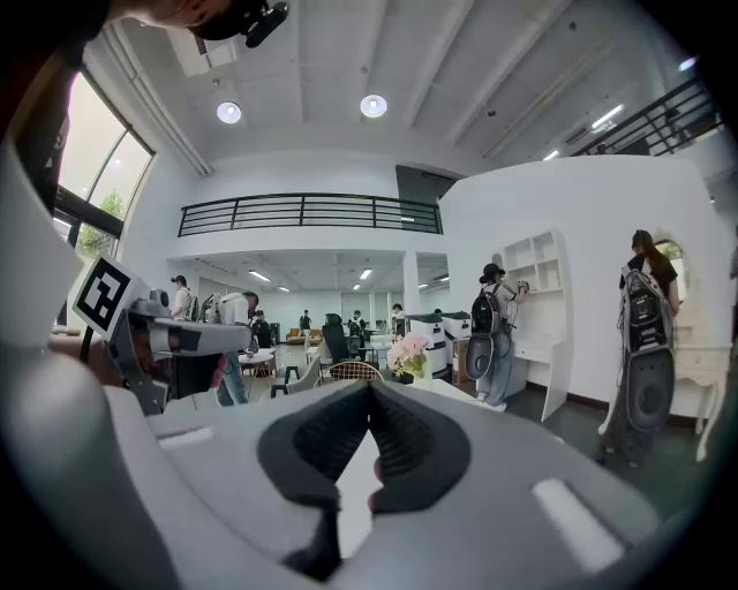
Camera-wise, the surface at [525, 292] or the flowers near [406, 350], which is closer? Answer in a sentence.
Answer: Checking the surface at [525, 292] against the flowers near [406, 350], the one with less depth is the flowers near [406, 350].
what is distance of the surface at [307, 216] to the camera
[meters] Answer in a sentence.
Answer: The depth of the surface at [307, 216] is 3.324 meters.
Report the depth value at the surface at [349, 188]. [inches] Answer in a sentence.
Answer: The distance from the camera to the surface at [349, 188] is 142.5 inches.
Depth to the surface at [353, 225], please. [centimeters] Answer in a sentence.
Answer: The surface at [353, 225] appears at a camera distance of 351.4 centimeters.
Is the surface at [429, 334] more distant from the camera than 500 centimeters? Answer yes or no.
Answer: No
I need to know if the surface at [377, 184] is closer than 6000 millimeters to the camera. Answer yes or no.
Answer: Yes
